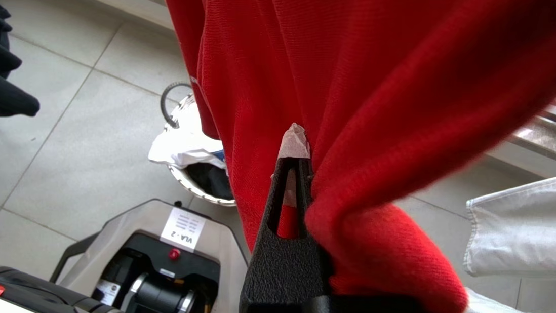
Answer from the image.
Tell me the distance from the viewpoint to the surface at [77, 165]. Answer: about 119.8 centimetres
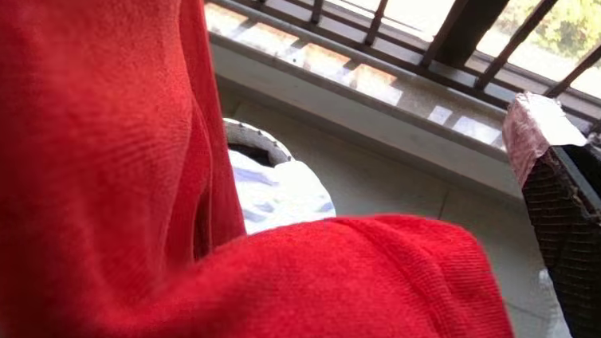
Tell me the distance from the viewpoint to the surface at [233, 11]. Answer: about 112.8 centimetres
